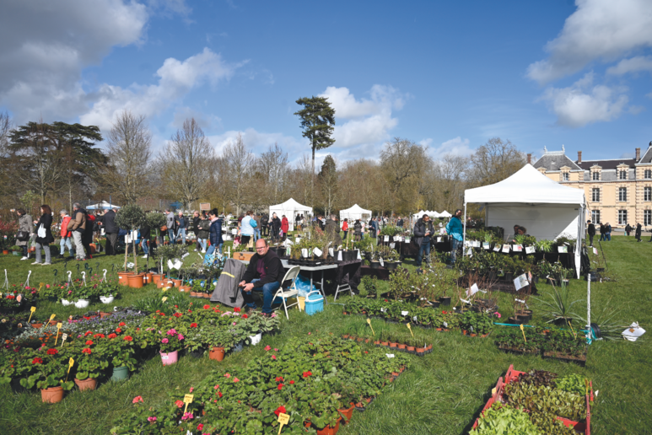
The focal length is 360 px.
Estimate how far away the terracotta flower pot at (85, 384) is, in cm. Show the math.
Endpoints: (74, 382), (96, 381)
Real size ~ 19.4 cm
Apparent size = sqrt((96 - 74)**2 + (382 - 381)**2) = 22 px
Distance from the camera = focal length * real size / apparent size = 360 * 19.4 / 22 = 317.5 cm
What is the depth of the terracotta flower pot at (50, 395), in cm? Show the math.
Endpoints: (40, 394), (63, 394)
Real size ~ 18.8 cm
Apparent size = 63 - 40 = 23 px
Distance from the camera = focal length * real size / apparent size = 360 * 18.8 / 23 = 294.3 cm
